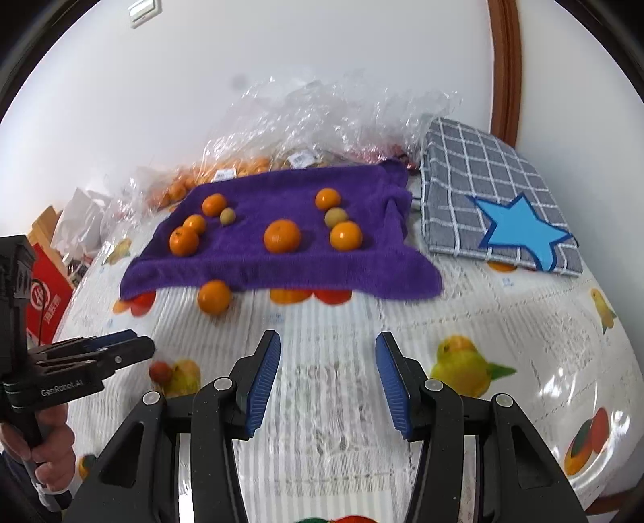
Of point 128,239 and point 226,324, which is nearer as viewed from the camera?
point 226,324

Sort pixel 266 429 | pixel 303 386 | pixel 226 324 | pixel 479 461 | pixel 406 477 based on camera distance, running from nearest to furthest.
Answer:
pixel 479 461 < pixel 406 477 < pixel 266 429 < pixel 303 386 < pixel 226 324

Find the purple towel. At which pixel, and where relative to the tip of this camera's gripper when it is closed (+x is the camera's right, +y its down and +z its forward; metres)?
(282,262), offset (-0.043, -0.048, 0.103)

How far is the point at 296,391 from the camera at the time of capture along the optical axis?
0.177 metres

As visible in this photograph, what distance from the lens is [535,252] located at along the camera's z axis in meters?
0.213

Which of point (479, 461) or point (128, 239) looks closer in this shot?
point (479, 461)

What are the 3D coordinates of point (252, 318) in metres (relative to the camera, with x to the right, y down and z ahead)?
(-0.073, 0.043, 0.232)

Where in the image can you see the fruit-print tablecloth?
(403, 342)

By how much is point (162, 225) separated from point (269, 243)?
19.6 cm

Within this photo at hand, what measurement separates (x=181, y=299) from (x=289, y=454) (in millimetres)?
211

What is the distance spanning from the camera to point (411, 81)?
1.307 ft

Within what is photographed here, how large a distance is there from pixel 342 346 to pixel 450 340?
94 millimetres

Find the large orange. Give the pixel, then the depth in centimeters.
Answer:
[282, 236], 26.5 centimeters

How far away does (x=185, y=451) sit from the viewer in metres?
0.139

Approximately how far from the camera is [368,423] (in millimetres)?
153

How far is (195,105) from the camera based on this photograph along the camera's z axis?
40.6cm

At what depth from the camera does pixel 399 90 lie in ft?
1.363

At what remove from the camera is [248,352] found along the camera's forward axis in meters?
0.206

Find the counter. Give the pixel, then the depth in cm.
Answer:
(503, 322), 19.0 cm

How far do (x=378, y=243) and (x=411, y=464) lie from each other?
0.220 meters

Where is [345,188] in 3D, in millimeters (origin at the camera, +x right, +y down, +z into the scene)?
(29, -131, 363)
